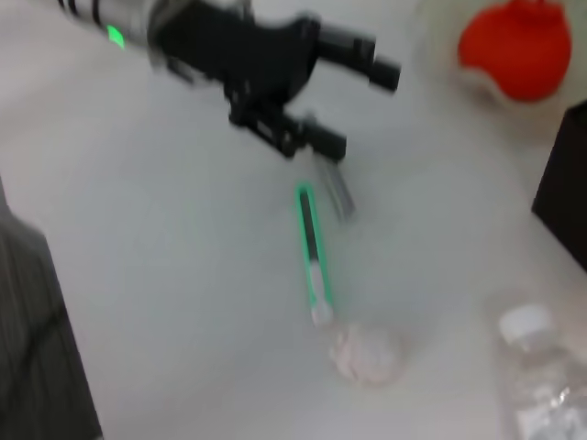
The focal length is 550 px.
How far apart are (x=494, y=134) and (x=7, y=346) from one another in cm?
106.3

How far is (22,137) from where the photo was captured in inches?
21.51

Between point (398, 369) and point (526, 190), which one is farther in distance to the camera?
point (526, 190)

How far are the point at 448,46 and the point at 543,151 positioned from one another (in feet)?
0.470

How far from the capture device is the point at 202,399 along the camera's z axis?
14.81 inches

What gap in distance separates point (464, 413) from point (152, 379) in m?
0.209

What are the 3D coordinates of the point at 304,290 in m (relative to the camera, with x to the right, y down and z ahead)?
(0.003, 0.050, 0.406)

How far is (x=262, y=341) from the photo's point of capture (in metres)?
0.391

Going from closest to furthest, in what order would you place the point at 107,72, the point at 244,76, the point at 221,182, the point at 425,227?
the point at 244,76 → the point at 425,227 → the point at 221,182 → the point at 107,72

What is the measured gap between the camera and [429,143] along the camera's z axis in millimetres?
461

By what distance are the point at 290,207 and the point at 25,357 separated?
0.898 meters

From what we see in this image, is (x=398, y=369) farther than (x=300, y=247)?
No

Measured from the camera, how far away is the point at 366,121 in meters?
0.485

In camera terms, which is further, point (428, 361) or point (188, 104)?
point (188, 104)

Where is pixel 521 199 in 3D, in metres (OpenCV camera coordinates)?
(0.166, -0.016, 0.418)

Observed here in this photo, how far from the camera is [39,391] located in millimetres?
1063

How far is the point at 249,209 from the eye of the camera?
0.454 meters

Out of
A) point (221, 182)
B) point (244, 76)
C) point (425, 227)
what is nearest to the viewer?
point (244, 76)

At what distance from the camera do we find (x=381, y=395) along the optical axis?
0.358m

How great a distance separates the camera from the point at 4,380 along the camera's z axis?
1.094 metres

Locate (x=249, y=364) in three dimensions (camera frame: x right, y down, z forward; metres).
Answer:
(-0.034, 0.099, 0.383)

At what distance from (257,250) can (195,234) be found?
0.182 ft

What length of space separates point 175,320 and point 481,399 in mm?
217
